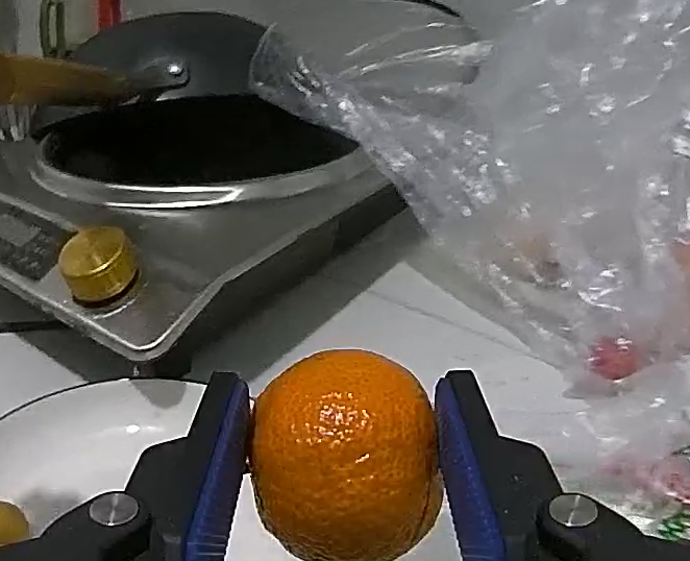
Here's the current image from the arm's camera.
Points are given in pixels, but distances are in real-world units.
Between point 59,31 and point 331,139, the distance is 53.1 cm.
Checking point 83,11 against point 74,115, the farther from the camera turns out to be point 83,11.
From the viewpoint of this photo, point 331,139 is 47.3 cm away.
